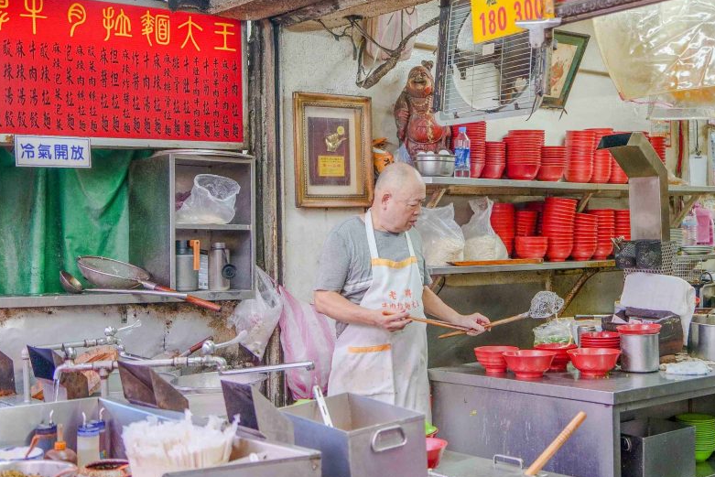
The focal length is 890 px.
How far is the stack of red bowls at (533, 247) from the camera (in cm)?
582.8
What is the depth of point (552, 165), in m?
5.90
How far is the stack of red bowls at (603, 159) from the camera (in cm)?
629.3
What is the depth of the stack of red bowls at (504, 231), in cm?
582.0
